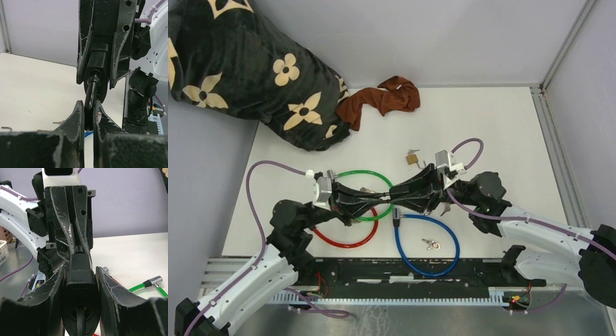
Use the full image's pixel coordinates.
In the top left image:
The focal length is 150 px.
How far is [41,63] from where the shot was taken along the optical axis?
805mm

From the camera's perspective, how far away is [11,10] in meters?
0.819

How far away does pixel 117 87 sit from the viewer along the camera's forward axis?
26.44 inches

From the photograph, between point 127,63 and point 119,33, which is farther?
point 127,63

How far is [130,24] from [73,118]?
0.476 ft

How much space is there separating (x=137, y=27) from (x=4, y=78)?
1.908 feet

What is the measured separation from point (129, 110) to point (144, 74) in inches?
5.61

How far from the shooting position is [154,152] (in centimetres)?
3.1

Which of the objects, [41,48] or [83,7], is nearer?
[83,7]

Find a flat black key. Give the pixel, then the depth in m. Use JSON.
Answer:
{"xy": [91, 92], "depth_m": 0.134}

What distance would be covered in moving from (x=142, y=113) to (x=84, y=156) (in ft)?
1.676

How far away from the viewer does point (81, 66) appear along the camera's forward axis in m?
0.165

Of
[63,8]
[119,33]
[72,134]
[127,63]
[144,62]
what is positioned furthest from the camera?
[63,8]

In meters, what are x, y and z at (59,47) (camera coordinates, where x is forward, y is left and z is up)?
(0.858, 0.135, 0.207)

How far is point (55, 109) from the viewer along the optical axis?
1.722 ft

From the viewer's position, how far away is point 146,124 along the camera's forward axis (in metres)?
0.485

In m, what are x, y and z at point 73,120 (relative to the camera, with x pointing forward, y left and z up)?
(0.095, 0.007, -0.023)

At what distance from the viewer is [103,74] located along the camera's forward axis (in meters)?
0.151
